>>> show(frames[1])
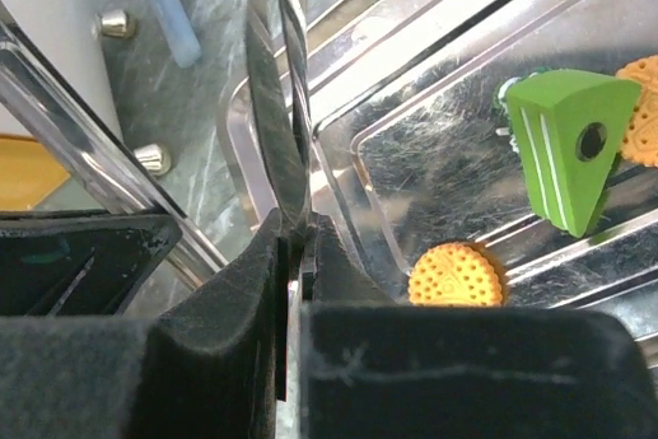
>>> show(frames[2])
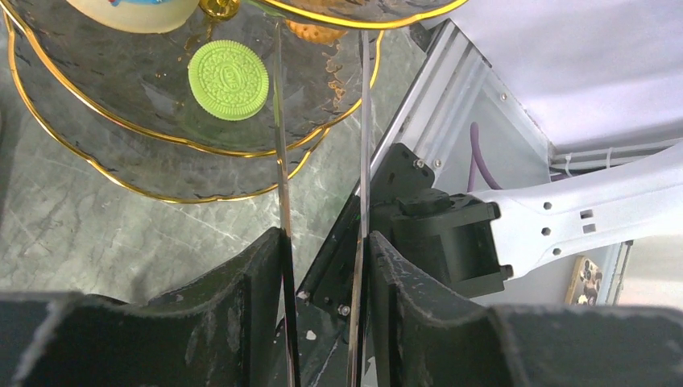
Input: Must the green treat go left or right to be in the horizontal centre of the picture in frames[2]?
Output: right
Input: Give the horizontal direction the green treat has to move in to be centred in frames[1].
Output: left
